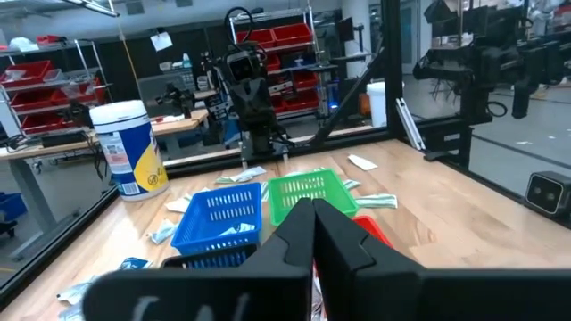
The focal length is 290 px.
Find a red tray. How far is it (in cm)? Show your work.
Pixel: (294, 34)
Opposite edges: (275, 37), (309, 31)
Span in the image = √((309 - 275)² + (37 - 31)²) = 35 px
True span ≈ 42.4 cm
Depth = focal length · true span / span in the image = 290 · 42.4 / 35 = 351.3 cm
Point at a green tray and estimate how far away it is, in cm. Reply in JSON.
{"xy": [314, 184], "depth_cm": 49.7}
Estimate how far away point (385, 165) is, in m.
0.614
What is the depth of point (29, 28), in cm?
340.3
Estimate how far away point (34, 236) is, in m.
2.413
